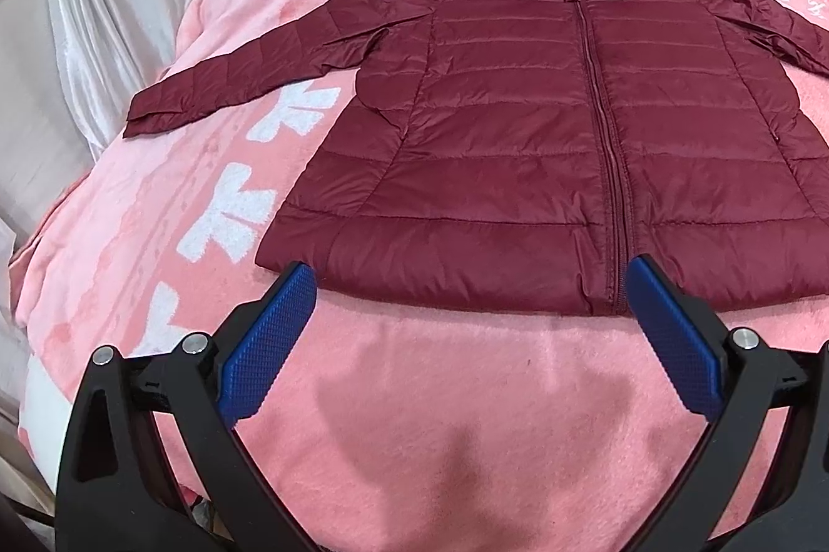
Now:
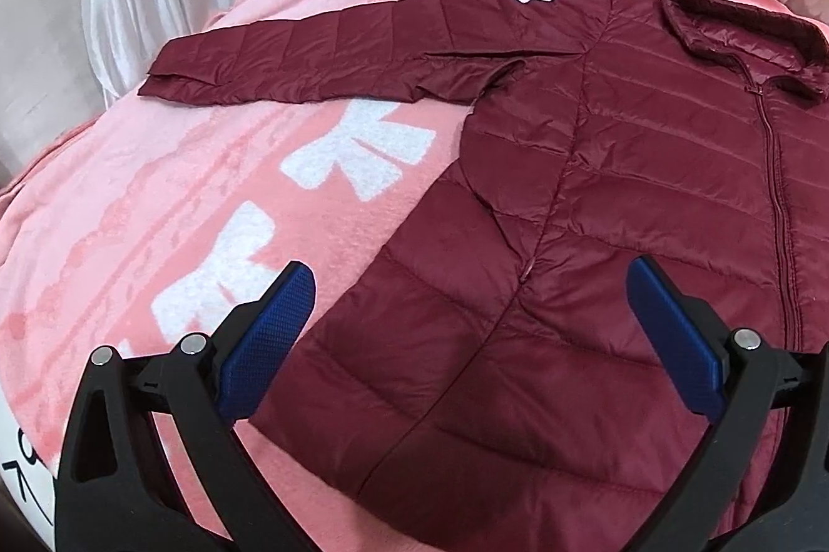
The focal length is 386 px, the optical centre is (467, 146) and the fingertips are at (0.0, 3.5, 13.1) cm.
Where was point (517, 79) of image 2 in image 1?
[385, 40]
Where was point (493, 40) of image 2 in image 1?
[367, 23]
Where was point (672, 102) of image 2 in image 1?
[497, 23]
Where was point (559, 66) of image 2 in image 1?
[413, 25]
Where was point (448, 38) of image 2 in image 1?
[337, 31]
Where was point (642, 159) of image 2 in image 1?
[471, 60]
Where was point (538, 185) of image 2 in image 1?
[405, 91]
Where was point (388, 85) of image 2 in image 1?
[304, 70]
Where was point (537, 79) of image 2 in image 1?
[398, 36]
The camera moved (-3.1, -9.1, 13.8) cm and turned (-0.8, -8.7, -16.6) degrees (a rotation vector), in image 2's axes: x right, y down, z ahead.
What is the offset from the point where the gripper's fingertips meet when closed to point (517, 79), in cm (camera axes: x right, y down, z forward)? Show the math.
In image 1: (385, 40)
Lens distortion: too large to triangulate
Depth by eye: about 30.6 cm
Right of the camera: about 4.1 cm
Down from the camera: about -5.5 cm
Offset = (right, down, depth) - fingertips = (4.1, -5.5, 30.6) - (0.0, 3.5, 13.1) = (4.1, -9.0, 17.5) cm
If I closed now, would that point be between the fingertips? no
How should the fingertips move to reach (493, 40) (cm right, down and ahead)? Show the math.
In image 1: (367, 23)
Lens distortion: too large to triangulate
Depth by eye: about 34.5 cm
Right of the camera: about 2.5 cm
Down from the camera: about -9.8 cm
Offset = (right, down, depth) - fingertips = (2.5, -9.8, 34.5) - (0.0, 3.5, 13.1) = (2.5, -13.3, 21.4) cm
If I closed now, would that point be between the fingertips? no
